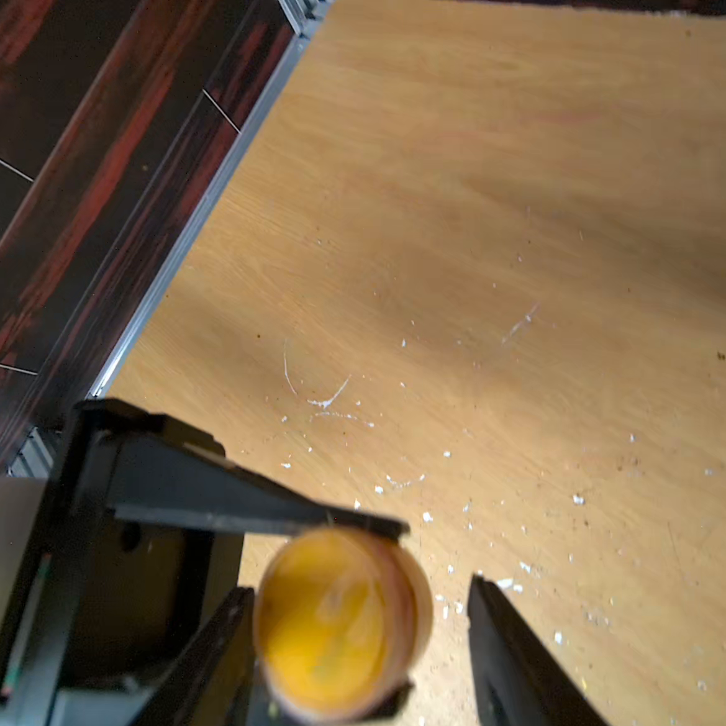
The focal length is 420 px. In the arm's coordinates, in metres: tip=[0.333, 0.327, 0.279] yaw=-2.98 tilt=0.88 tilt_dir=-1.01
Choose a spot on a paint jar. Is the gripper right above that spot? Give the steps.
Paint jar: at (338, 636)
Spot straight below the gripper: (353, 606)
Gap right in the picture ≈ 0.004 m
Gap up in the picture ≈ -0.003 m
Picture right, in the arm's axes = (cos(yaw), sin(yaw)) = (cos(-2.98), sin(-2.98)) = (-0.987, -0.161)
Picture up, in the arm's axes = (-sin(yaw), cos(yaw)) = (0.161, -0.987)
Move = gap right × picture right + gap up × picture up = 0.004 × (-0.987, -0.161) + (-0.003) × (0.161, -0.987) = (-0.004, 0.002) m
Target = tip + move = (0.333, 0.327) + (-0.004, 0.002) = (0.329, 0.329) m
Distance to move = √((-0.004)² + 0.002²) = 0.004 m
Lined up (within 0.02 m)? 0.004 < 0.02, so yes
